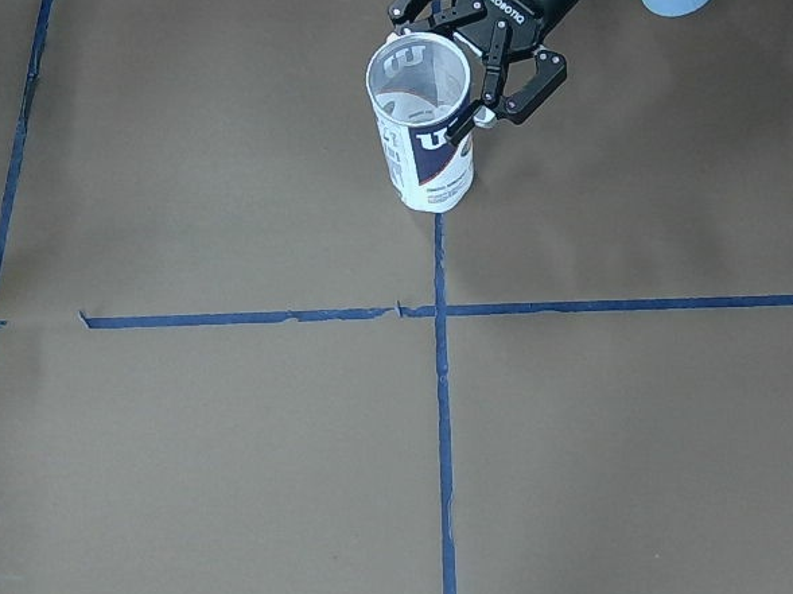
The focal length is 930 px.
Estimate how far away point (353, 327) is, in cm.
82.6
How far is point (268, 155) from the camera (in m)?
0.889
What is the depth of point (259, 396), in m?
0.793
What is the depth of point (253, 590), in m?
0.735
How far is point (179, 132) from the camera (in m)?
0.894
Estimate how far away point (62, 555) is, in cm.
74.3
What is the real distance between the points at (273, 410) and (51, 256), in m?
0.253
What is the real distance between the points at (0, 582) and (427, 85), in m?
0.517
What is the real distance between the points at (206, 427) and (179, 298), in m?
0.120
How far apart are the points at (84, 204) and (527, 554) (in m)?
0.507
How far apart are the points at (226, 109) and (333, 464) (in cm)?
36.1
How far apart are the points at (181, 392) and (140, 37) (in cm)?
36.6
